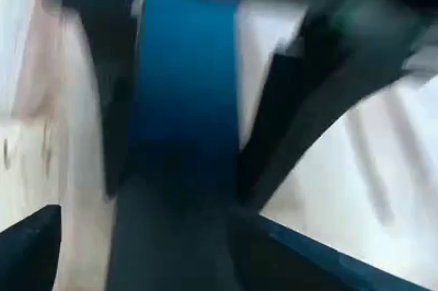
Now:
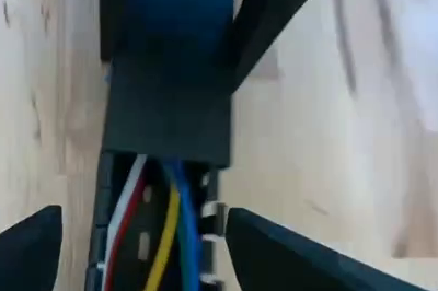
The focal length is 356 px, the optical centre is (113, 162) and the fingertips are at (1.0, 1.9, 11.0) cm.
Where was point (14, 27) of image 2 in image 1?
[14, 169]
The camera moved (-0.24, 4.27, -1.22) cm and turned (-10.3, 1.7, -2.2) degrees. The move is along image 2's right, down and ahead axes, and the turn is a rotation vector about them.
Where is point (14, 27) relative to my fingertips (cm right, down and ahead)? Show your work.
Match in image 1: (14, 169)
Lens distortion: small
With the camera's turn undone = (14, 169) rotated by (10.3, -1.7, 2.2) degrees = (2, 100)
Disparity in y = 100 - 27 = 73 px
Pixels from centre = 100 - 162 = -62 px
Depth = (focal length × move down - pixels from centre × move ahead) / disparity = (356 × 4.27 - (-62) × (-1.22)) / 73 = (1520.12 - 75.64) / 73 = 1444.48 / 73 = 19.8 cm
Right of the camera = (x - centre x) × depth / focal length = (14 - 113) × 19.8 / 356 = -5.5 cm
Down from the camera = (y - centre y) × depth / focal length = (27 - 162) × 19.8 / 356 = -7.5 cm
Offset = (right, down, depth) - fingertips = (-5.5, -7.5, 19.8) - (1.0, 1.9, 11.0) = (-6.5, -9.4, 8.8) cm
Would closing now pinch that exact spot? no
